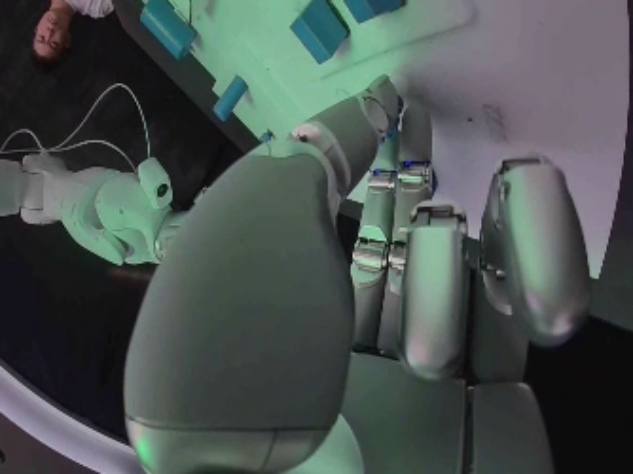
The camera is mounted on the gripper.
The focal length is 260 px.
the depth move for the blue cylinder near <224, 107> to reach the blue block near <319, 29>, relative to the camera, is closer
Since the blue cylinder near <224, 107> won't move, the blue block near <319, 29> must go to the left in the image to meet it.
